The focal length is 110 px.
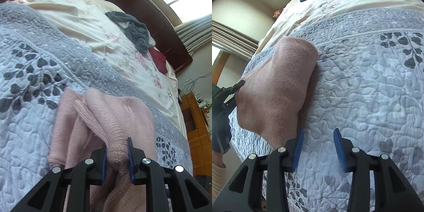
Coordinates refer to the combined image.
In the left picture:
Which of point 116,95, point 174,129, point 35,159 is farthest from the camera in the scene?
point 174,129

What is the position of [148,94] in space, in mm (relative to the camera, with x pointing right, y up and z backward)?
(220, 59, -534)

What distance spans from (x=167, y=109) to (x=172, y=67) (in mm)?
1249

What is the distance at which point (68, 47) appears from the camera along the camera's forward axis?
0.287 metres

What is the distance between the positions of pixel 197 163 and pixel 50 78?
2019 mm

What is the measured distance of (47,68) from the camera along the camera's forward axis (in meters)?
0.208

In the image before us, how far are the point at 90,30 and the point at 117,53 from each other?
0.201 m

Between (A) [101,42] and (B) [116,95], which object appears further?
(A) [101,42]

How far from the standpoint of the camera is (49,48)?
0.235m

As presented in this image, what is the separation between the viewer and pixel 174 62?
1429mm

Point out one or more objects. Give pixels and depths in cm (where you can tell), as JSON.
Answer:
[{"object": "dark red cloth", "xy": [159, 61], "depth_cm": 105.8}, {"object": "small pink knit garment", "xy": [106, 119]}, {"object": "wooden headboard", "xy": [167, 33], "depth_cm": 114.8}, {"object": "grey quilted bedspread", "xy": [11, 98]}, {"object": "dark grey garment", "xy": [133, 29], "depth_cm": 79.5}, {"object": "floral cream sheet", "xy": [99, 36], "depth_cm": 47.4}]

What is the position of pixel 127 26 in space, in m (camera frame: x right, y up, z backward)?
(0.176, 0.748, -0.806)

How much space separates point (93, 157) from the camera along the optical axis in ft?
0.273

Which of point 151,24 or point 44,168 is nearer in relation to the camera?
point 44,168

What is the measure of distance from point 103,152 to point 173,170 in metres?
0.060

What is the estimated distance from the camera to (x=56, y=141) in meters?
0.161

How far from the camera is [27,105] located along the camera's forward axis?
0.541 ft

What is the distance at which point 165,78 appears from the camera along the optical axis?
3.596ft
